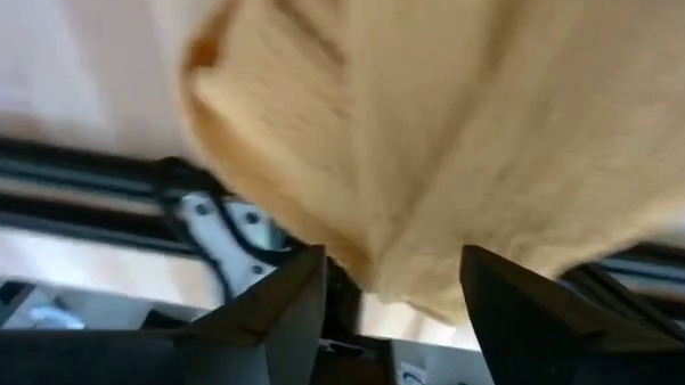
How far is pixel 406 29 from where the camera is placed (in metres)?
0.12

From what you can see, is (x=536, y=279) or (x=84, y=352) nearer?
(x=84, y=352)

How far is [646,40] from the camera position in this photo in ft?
0.40

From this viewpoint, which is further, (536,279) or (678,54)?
(678,54)

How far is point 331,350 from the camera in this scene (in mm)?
154

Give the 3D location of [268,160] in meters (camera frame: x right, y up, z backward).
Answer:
(-0.032, 0.014, -0.162)

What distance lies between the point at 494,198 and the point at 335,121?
0.07m

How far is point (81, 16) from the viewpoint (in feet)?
0.55

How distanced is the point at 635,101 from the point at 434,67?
7.7 cm

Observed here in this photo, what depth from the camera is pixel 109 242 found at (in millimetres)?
258

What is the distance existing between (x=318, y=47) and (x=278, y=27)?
1.6 centimetres

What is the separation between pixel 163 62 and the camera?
178 millimetres

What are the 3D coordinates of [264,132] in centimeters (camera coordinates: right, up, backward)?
(-3.2, 2.5, -15.5)

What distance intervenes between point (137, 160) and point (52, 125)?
0.156 ft

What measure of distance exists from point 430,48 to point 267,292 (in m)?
0.10

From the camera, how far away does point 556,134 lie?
141mm

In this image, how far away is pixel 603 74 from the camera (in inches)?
5.10

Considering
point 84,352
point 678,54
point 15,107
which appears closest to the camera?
point 84,352

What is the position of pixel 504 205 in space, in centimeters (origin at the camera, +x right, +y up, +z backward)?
(6.9, -0.6, -15.5)

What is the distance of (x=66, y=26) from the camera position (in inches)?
6.78

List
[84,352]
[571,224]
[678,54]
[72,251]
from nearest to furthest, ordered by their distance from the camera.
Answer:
[84,352]
[678,54]
[571,224]
[72,251]

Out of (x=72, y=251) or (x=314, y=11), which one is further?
(x=72, y=251)

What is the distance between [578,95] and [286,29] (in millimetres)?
110
